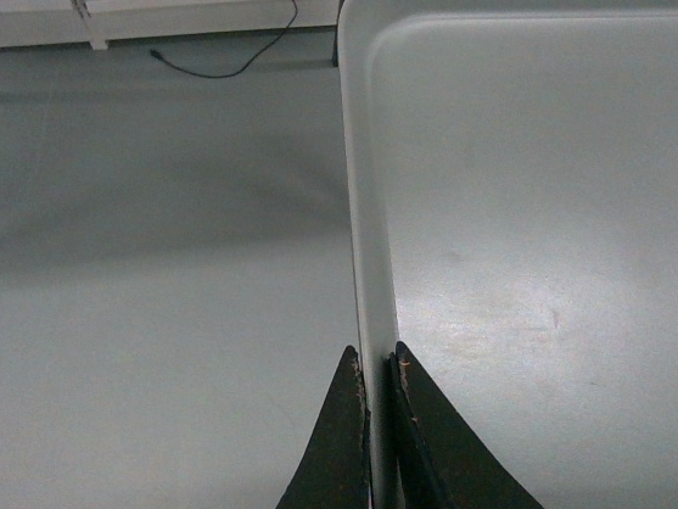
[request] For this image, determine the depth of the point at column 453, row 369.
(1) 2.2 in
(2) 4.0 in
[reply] 2
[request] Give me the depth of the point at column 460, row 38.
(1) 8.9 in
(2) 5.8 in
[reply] 2
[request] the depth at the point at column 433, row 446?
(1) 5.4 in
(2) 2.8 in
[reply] 2
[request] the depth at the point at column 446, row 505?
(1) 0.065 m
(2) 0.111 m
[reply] 1
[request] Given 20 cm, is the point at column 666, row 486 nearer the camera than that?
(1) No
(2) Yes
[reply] 2
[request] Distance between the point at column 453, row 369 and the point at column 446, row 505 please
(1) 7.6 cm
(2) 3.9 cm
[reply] 2
